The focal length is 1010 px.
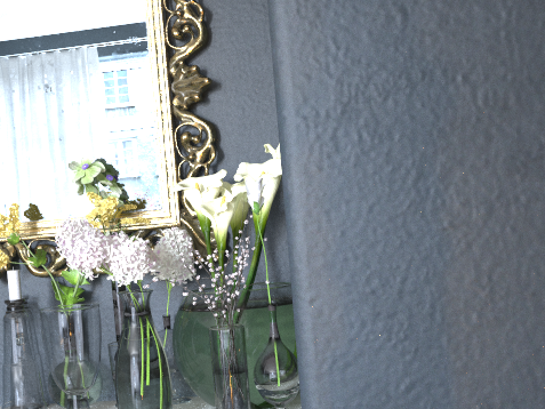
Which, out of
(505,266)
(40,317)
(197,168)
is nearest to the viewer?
(505,266)

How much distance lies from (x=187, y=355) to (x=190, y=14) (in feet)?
2.42

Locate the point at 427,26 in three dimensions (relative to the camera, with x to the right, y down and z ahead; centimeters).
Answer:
(16, -18, 106)

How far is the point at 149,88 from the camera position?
2.19 m

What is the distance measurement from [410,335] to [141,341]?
0.92 m

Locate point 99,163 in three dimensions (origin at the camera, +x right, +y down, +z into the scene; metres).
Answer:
(-0.37, -0.09, 2.16)

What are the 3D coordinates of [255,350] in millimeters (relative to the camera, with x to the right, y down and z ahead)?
(-31, 268, 1861)

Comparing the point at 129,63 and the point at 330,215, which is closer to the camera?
the point at 330,215

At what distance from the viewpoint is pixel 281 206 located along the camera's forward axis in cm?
218

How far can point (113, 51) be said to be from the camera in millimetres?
2202

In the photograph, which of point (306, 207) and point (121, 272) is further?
point (121, 272)

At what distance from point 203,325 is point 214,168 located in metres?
0.43

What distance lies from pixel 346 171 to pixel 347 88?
86mm

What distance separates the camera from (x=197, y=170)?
85.2 inches

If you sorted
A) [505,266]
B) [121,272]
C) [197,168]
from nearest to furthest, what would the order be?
[505,266]
[121,272]
[197,168]

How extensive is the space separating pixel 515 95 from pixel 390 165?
139 mm

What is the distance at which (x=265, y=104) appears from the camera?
2.19 m

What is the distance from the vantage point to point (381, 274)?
1064mm

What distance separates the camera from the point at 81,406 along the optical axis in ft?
6.65

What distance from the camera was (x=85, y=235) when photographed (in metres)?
1.82

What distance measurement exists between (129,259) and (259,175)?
0.31 m

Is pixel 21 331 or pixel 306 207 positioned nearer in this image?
pixel 306 207

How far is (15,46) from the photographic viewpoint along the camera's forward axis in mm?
2225
